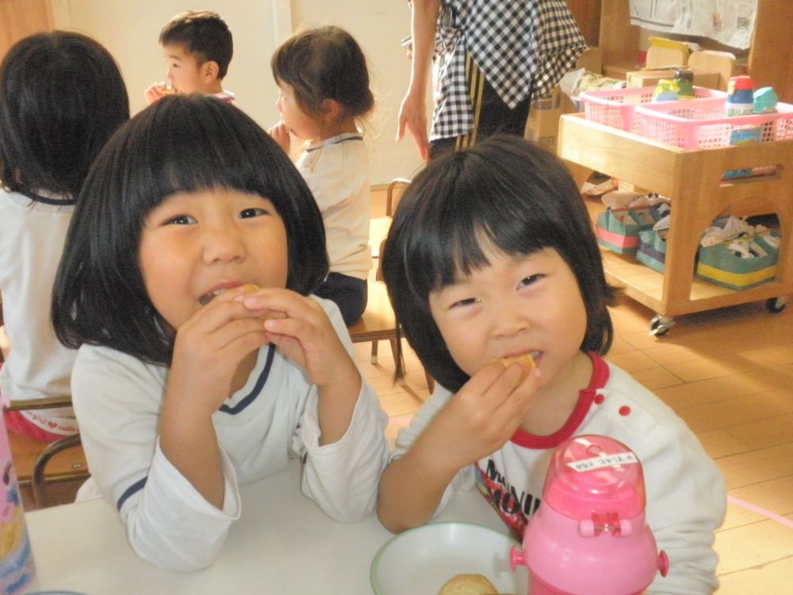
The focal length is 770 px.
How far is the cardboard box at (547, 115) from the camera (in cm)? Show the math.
Opposite edges: (557, 87), (545, 147)
Actual size ≈ 31.3 cm
Apparent size = sqrt((557 - 545)^2 + (147 - 87)^2) = 61 px
Distance from the camera = focal length * actual size / apparent size = 770 * 31.3 / 61 = 395.1 cm
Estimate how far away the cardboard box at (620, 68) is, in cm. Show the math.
Opposite edges: (602, 72), (638, 68)
Actual size ≈ 19.2 cm
Apparent size = sqrt((638 - 602)^2 + (72 - 68)^2) = 36 px
Distance from the camera = focal length * actual size / apparent size = 770 * 19.2 / 36 = 410.7 cm
